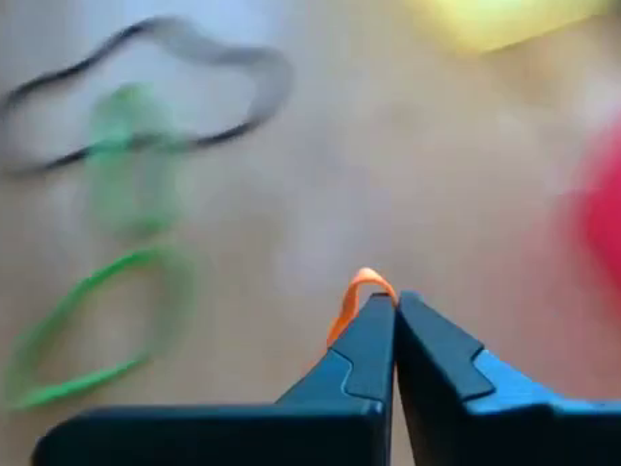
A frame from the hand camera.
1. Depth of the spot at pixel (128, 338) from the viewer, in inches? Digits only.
6.9
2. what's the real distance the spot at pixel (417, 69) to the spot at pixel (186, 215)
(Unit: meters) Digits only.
0.135
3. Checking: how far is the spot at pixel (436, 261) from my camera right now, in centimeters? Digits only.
18.0
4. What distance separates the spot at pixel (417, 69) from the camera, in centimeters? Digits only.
22.2
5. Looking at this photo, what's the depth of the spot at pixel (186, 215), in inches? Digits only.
7.7
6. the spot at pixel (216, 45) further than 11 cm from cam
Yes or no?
yes
